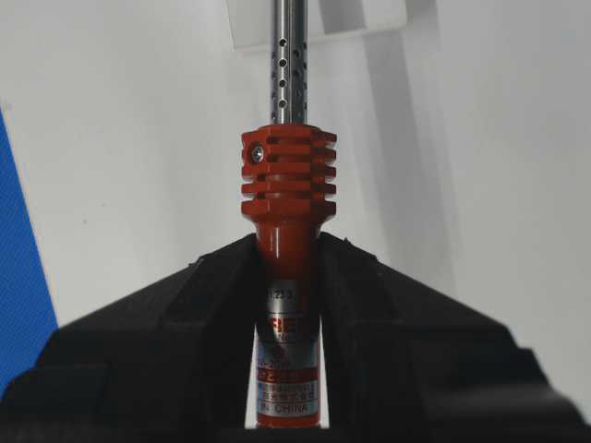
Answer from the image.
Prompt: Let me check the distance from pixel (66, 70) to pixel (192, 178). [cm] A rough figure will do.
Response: 6 centimetres.

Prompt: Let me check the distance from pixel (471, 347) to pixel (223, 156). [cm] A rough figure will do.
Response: 15 centimetres.

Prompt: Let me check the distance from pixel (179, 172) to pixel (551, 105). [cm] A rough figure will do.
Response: 13 centimetres.

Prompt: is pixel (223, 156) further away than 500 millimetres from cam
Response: No.

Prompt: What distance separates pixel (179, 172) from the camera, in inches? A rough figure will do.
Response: 8 inches.

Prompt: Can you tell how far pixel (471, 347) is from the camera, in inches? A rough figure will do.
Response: 3 inches.

